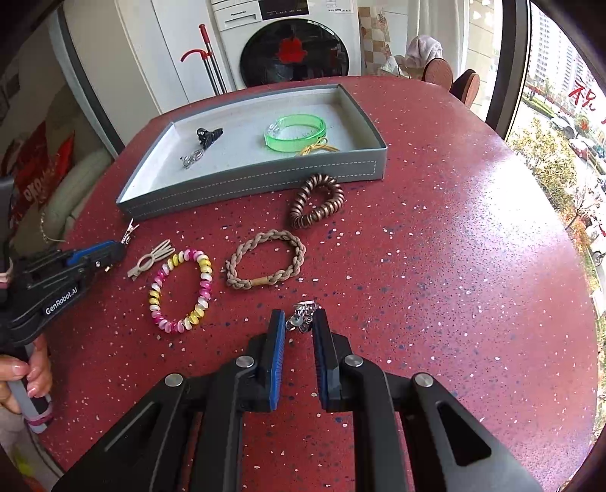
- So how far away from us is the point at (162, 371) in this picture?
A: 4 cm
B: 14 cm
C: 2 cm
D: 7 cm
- B
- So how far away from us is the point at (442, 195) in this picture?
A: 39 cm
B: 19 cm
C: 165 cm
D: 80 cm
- B
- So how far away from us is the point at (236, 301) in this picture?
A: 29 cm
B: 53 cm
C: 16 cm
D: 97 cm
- C
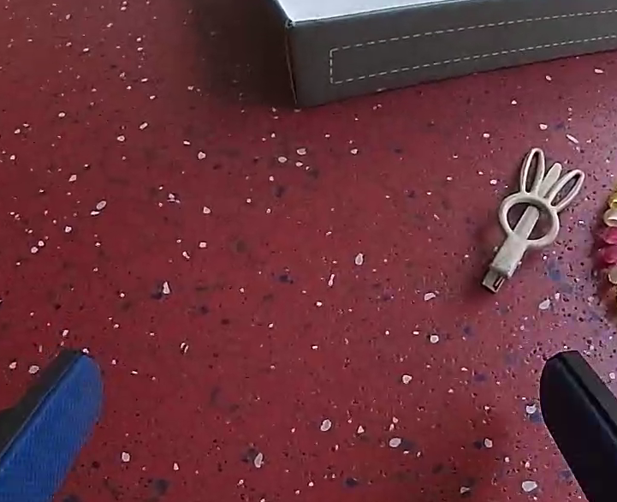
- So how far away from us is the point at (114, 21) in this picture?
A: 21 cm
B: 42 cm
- A
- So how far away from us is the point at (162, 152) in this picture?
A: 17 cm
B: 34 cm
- A
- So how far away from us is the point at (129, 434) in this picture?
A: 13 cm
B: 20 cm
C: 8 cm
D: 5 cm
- A
